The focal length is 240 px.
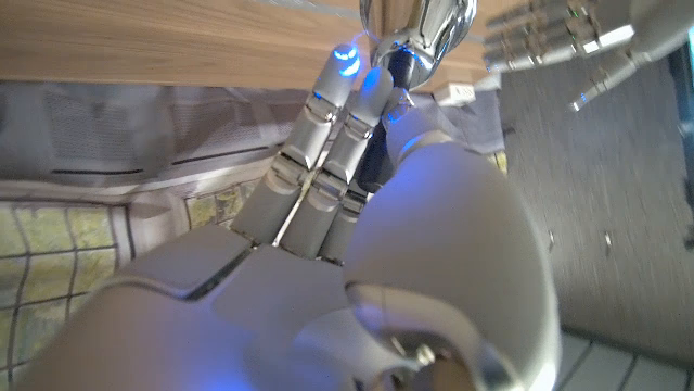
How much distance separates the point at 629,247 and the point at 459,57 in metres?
1.606

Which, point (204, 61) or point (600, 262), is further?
point (600, 262)

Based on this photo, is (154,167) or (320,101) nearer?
(320,101)

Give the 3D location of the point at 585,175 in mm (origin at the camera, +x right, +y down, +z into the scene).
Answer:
(1470, -166, 1513)

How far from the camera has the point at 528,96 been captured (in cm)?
172.2

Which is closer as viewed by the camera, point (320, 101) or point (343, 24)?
point (320, 101)

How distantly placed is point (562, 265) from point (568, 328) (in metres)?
0.390

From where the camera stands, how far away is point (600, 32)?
293 millimetres

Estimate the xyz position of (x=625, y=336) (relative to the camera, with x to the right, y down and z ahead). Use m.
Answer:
(1.620, 0.722, 1.425)

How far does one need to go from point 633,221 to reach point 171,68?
2.168m

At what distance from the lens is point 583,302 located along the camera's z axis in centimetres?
154.3

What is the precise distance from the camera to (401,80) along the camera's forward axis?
14.2cm

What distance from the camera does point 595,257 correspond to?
1.490 metres

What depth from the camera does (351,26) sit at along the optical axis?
446 mm

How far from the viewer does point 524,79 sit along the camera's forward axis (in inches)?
68.45

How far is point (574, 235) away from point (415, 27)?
2021 millimetres

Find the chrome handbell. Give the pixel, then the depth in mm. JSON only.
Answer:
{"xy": [418, 25], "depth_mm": 137}

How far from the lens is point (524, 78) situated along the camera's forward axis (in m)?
1.738
